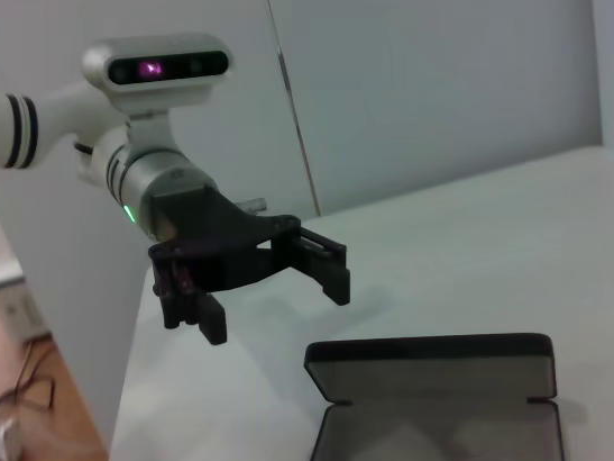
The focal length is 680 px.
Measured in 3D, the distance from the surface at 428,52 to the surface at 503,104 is 11.7 centimeters.
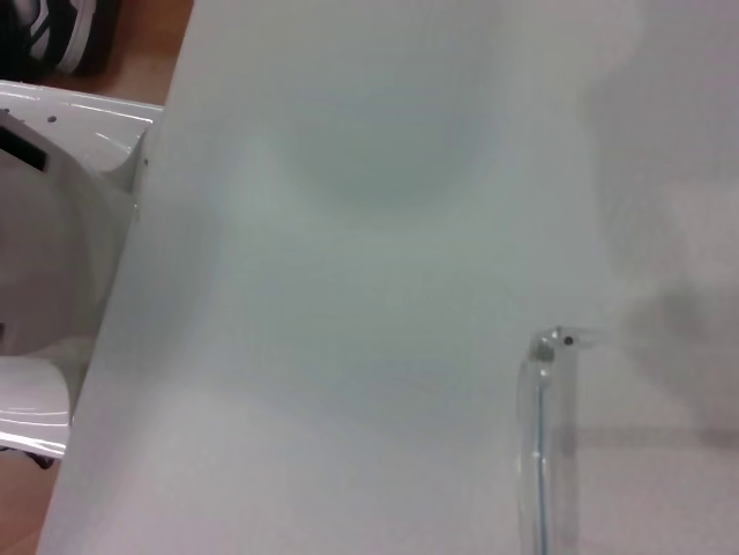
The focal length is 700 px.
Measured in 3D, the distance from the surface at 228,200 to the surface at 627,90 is 13.1 centimeters.
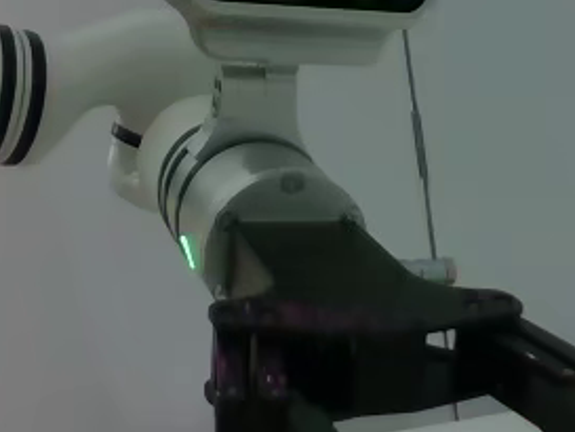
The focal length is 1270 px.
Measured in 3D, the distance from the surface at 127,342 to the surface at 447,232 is 21.4 centimeters.
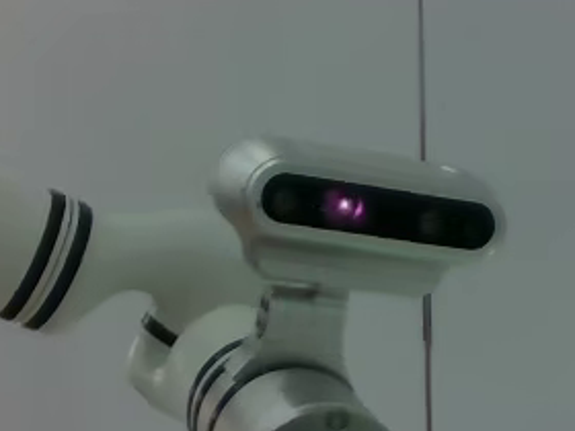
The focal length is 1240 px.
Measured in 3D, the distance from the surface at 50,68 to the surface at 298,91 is 15.1 centimeters.
